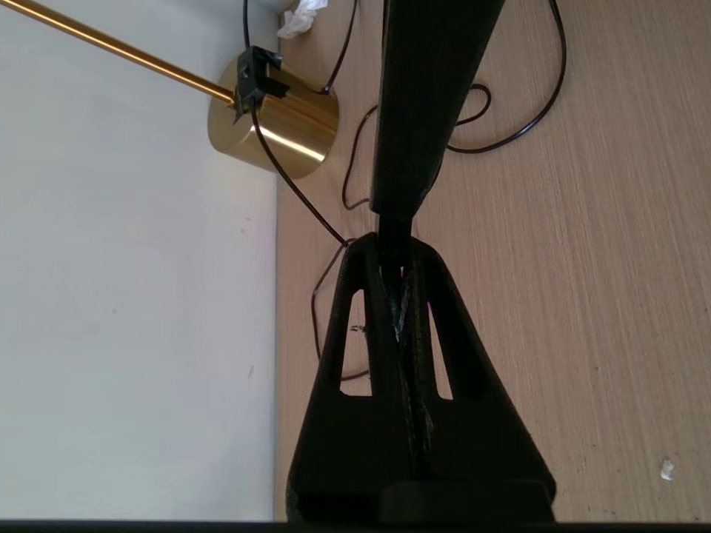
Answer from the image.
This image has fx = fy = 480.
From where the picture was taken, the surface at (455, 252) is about 16.5 in away.
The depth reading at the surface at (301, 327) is 21.2 in.
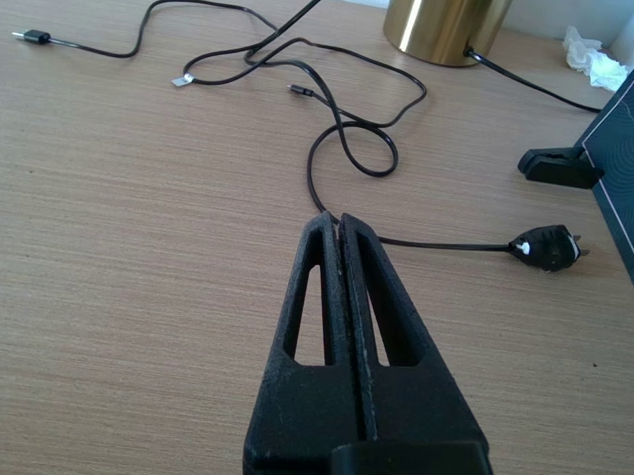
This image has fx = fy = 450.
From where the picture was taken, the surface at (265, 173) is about 13.3 in away.
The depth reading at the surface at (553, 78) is 19.5 in.
